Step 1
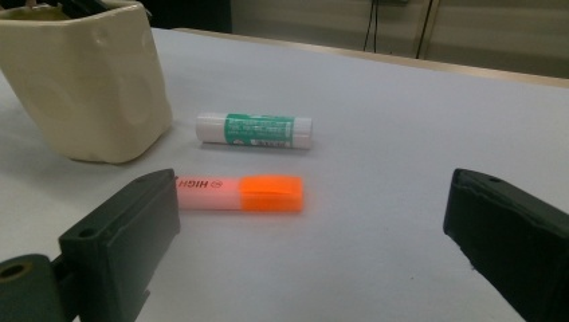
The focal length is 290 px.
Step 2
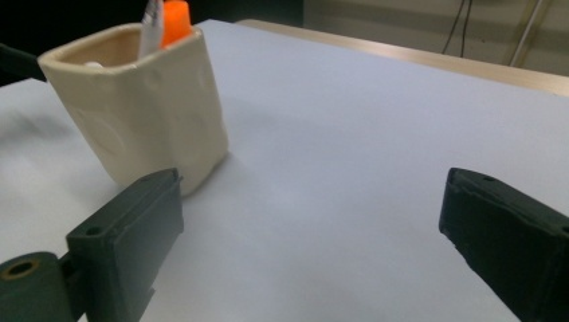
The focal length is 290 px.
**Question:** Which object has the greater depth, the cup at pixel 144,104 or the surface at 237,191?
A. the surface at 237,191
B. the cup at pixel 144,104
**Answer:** A

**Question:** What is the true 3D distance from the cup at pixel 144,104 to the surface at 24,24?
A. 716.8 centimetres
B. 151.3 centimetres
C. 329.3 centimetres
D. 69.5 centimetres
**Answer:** D

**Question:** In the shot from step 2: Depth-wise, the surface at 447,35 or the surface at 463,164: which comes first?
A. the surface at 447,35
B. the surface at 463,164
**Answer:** B

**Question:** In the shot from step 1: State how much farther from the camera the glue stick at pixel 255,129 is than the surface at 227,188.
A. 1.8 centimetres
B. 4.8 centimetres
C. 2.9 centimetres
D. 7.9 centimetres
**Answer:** B

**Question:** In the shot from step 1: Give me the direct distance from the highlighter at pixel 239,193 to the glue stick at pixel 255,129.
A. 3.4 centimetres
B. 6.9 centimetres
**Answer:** B

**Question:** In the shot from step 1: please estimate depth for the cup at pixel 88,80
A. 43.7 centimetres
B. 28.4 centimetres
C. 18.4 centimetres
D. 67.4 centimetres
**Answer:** C

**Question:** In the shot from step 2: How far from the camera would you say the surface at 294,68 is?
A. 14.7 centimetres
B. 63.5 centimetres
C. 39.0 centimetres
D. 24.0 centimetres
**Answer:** C

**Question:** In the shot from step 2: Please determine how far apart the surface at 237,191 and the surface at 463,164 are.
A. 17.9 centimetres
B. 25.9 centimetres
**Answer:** A

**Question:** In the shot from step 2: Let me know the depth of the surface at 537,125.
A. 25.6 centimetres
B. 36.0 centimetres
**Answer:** A

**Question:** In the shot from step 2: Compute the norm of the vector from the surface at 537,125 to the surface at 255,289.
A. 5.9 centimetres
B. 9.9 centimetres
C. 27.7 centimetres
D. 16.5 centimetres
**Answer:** C

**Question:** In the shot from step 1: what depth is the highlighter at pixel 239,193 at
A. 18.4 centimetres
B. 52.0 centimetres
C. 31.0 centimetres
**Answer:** A

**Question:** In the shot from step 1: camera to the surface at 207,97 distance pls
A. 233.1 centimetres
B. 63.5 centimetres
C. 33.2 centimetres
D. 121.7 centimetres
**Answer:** C

